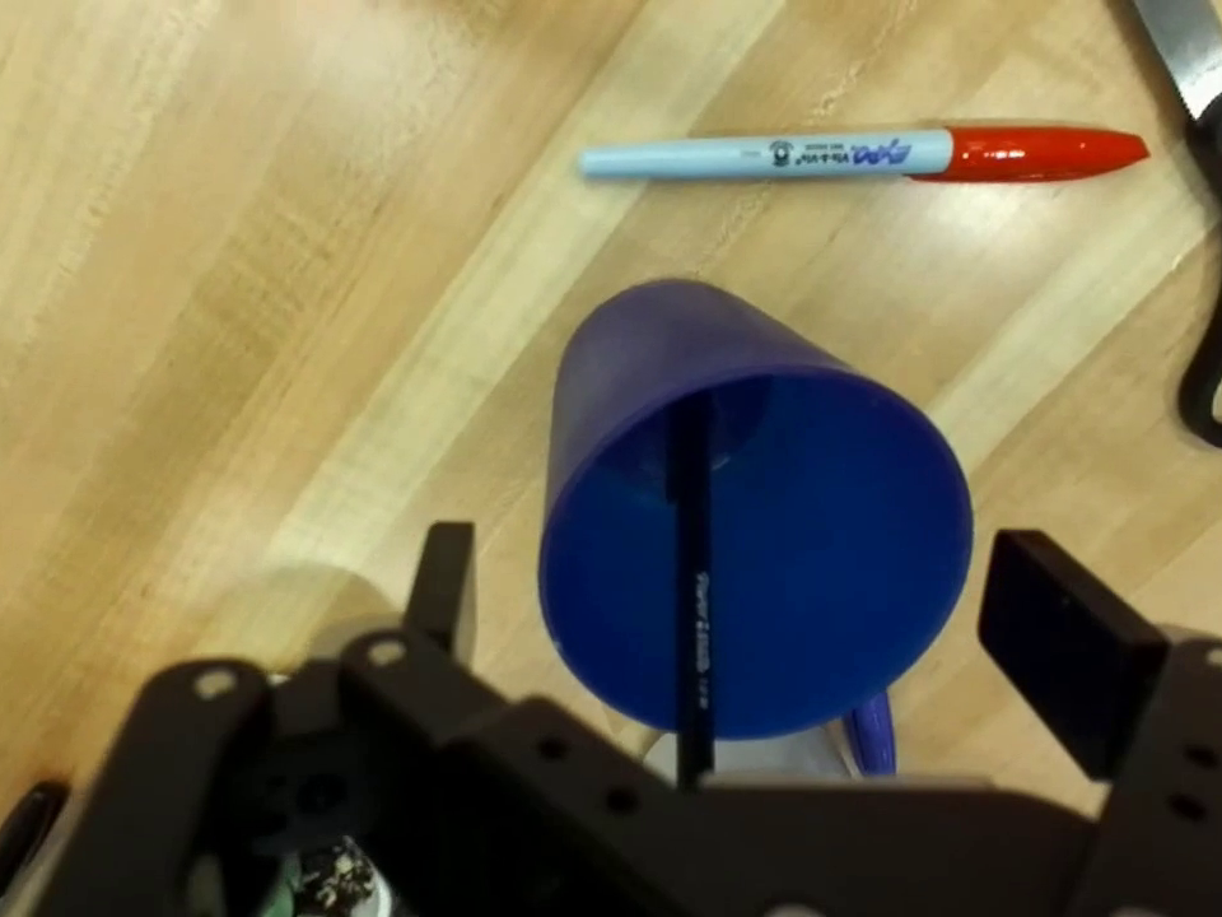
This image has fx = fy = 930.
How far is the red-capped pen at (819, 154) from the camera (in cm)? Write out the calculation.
Real span: about 14.2 cm
Edges: (582, 154), (1147, 154)
Span in pixels = 1147 - 582 = 565 px
Distance = focal length * real span / span in pixels = 930 * 14.2 / 565 = 23.4 cm
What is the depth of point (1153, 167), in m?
0.24
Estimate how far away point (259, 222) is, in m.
0.24
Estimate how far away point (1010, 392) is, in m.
0.27
